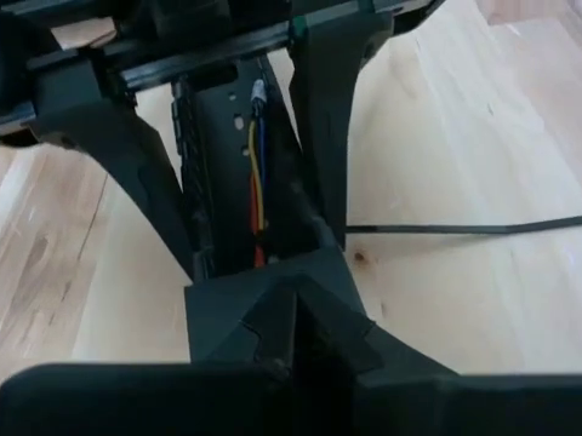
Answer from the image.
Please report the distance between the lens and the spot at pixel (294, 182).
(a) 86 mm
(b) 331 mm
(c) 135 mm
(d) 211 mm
c
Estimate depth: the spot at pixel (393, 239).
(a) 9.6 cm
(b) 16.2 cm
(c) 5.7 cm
b
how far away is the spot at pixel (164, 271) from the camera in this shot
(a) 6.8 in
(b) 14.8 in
a
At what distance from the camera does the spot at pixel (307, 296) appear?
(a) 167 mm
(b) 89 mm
b
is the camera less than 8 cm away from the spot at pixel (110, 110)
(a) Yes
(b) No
b
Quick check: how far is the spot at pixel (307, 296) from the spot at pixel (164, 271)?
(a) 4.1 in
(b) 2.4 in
a
